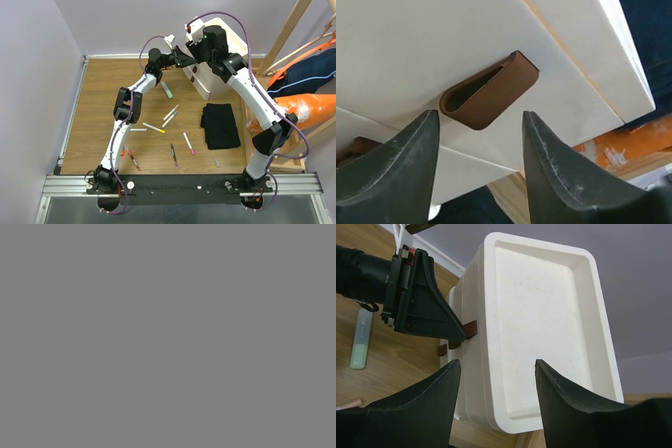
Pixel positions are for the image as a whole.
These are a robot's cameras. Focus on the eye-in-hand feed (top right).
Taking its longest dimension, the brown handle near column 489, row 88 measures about 3.5 cm.
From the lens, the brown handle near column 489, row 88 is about 13.7 cm away.
